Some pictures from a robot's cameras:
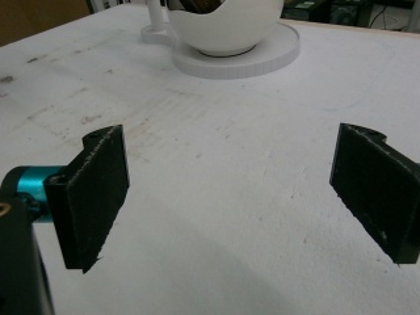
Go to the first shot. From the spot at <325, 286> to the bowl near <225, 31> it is 25.2 cm.
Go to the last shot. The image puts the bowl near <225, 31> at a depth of 29.5 cm.
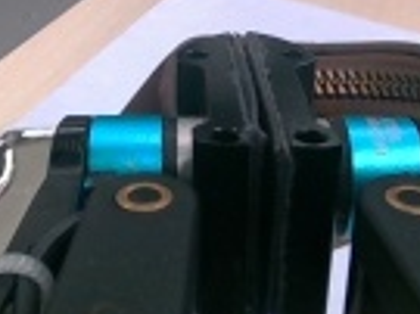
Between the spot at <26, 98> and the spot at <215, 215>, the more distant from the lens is the spot at <26, 98>.
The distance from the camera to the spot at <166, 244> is 6.5 cm.
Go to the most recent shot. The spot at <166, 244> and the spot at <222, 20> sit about 47.6 cm from each other.
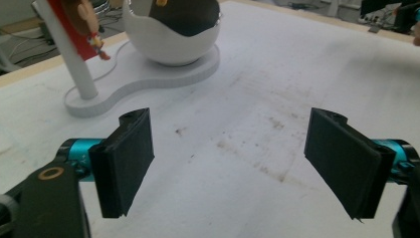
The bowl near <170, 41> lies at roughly 27.4 cm from the camera.
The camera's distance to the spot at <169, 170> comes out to 21.0 cm.
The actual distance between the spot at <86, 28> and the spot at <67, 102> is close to 11.1 cm.
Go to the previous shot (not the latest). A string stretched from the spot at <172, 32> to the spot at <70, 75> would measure 8.6 cm.
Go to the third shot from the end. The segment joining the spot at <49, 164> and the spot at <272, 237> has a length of 19.2 cm.
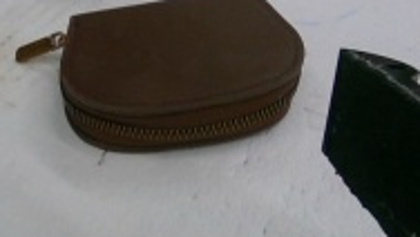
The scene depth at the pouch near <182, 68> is 20.7 cm.
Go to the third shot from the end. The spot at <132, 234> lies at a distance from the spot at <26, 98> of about 42.5 cm.
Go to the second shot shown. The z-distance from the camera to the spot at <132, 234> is 6.5 cm.
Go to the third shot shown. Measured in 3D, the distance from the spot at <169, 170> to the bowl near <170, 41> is 16.1 cm.
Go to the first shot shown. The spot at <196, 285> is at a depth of 15.0 cm.
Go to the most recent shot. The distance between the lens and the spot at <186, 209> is 18.7 cm.
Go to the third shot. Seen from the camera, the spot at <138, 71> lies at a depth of 31.4 cm.
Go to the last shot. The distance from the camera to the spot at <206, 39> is 22.2 cm.
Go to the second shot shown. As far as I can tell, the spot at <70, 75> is 48.7 cm from the camera.
